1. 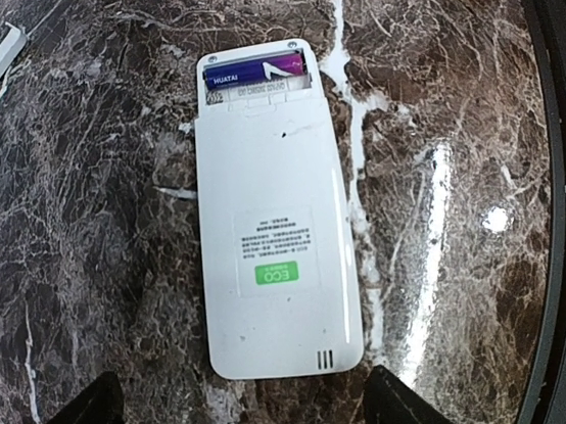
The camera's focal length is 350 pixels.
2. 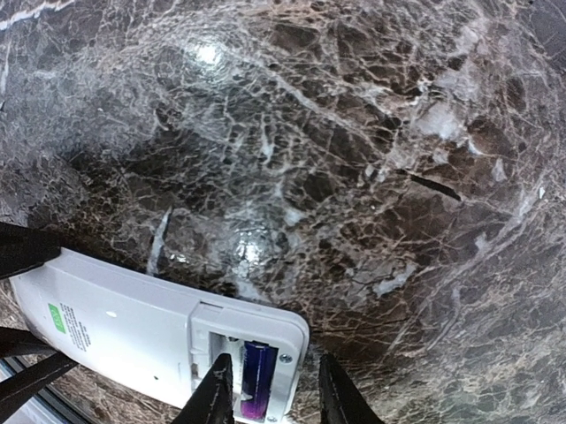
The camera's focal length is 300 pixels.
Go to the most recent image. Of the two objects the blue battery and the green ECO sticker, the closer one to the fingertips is the blue battery.
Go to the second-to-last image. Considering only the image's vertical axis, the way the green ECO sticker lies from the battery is down.
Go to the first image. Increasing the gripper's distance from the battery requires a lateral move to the left.
